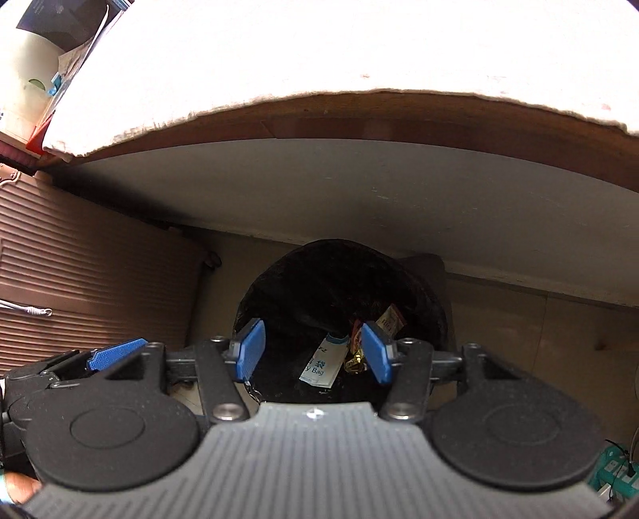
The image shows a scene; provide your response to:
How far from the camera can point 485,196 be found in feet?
0.881

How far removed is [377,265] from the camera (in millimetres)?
393

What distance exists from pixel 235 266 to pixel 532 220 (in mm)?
816

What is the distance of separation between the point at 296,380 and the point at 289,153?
1.219ft

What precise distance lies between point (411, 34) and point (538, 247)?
14.54 inches

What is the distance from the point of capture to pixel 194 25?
0.215m

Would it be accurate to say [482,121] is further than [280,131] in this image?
No

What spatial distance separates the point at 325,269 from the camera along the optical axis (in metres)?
0.442

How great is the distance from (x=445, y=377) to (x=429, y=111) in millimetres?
119

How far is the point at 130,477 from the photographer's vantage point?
0.032m

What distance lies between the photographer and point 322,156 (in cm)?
28.7

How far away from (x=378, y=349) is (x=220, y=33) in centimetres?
25.3

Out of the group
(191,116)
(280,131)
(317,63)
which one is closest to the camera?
(317,63)

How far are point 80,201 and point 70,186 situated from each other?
0.050 metres

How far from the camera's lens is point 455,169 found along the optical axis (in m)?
0.241

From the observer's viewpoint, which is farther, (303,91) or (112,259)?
(112,259)

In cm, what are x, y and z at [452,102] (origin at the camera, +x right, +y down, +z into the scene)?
(6.3, -7.1, 11.6)

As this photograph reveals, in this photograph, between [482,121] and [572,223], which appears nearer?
[482,121]

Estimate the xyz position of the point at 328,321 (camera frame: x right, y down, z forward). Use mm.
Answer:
(21, 119, 520)

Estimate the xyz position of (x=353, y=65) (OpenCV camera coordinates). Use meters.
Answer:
(0.019, -0.096, 0.129)

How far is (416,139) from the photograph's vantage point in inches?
6.68

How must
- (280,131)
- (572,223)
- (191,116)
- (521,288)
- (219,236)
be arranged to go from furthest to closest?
(219,236)
(521,288)
(572,223)
(280,131)
(191,116)

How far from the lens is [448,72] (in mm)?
110
